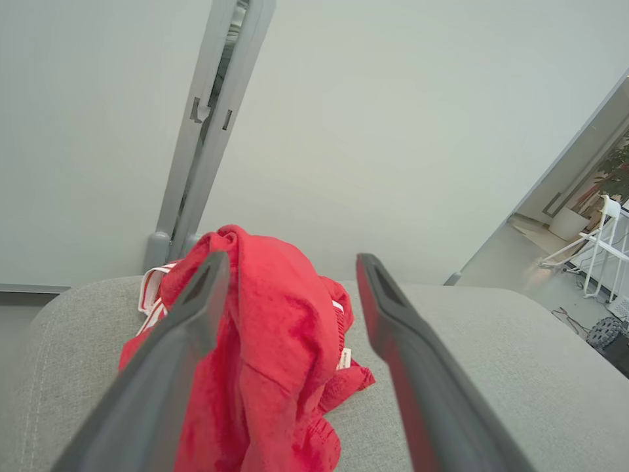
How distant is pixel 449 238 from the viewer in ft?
3.473

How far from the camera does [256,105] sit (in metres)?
0.547

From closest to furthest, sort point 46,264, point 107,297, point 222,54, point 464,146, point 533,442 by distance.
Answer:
point 107,297, point 533,442, point 222,54, point 46,264, point 464,146

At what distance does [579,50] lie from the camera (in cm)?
79.1

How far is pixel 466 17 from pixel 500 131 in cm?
33.2

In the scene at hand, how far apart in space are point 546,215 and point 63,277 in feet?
16.013

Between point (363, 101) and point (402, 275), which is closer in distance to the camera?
point (363, 101)

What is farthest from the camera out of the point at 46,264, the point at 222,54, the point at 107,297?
the point at 46,264

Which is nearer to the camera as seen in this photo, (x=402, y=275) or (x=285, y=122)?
(x=285, y=122)

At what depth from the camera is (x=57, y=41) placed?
0.376m

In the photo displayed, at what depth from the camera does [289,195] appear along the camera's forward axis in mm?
693

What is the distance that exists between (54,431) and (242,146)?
486 mm

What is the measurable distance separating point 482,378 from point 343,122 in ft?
1.617

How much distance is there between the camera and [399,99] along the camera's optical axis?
0.665 m

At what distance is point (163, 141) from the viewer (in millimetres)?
513

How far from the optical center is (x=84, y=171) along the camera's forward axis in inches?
18.98

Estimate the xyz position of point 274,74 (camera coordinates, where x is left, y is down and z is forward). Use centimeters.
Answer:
(6.6, -27.0, 52.9)

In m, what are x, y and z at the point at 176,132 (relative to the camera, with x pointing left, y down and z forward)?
(0.230, -0.173, 0.514)

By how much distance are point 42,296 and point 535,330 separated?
1.065m

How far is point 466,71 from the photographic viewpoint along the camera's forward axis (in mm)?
690

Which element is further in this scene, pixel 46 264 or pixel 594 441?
pixel 46 264

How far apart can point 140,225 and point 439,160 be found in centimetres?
70.3

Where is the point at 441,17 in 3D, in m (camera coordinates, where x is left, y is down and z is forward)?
(-0.229, -0.395, 0.593)
